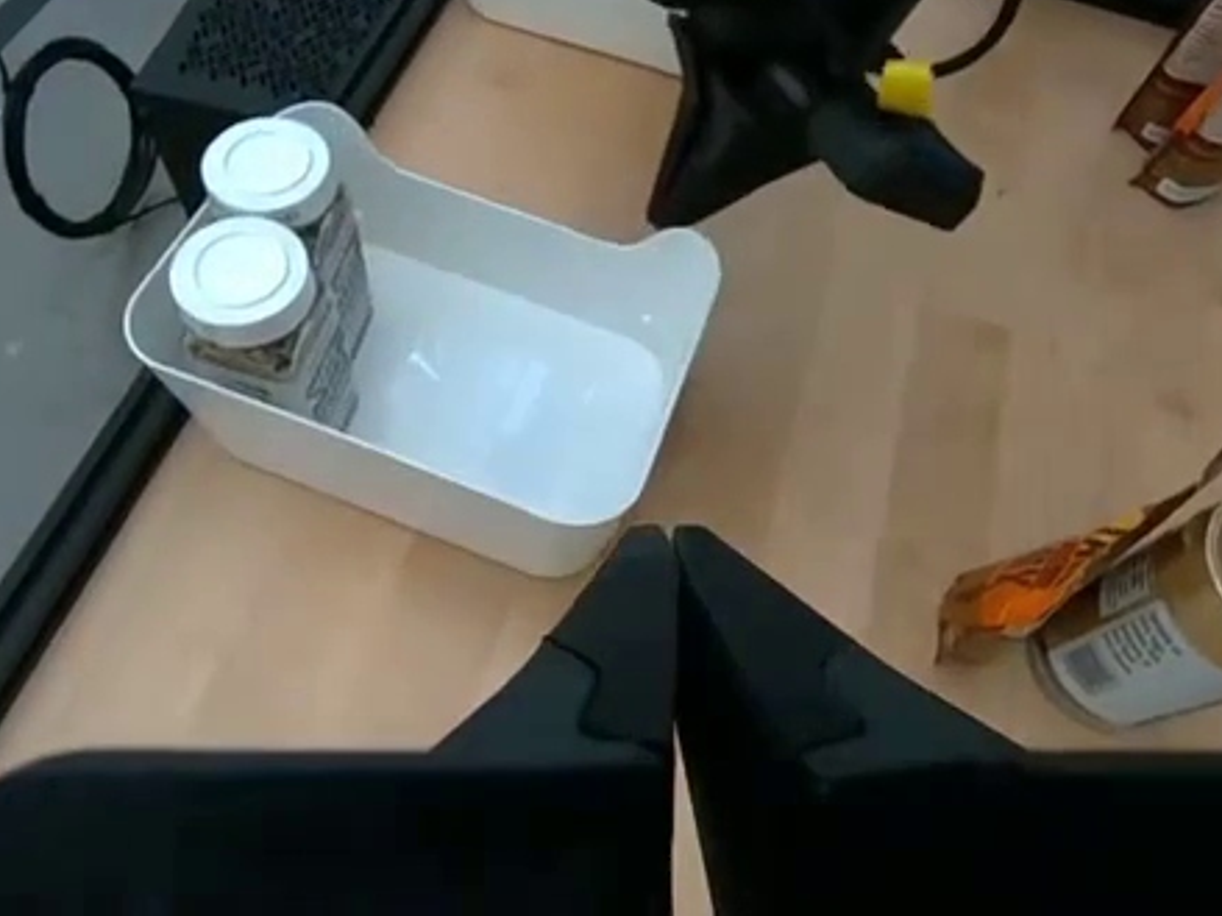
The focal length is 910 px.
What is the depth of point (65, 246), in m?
1.415
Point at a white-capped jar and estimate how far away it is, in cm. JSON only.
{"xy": [274, 179], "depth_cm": 31.2}
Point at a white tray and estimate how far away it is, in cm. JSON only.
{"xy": [538, 321], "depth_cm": 42.5}
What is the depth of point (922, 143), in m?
0.270
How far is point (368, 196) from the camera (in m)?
0.412
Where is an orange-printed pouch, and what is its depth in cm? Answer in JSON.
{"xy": [1003, 597], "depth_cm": 32.7}
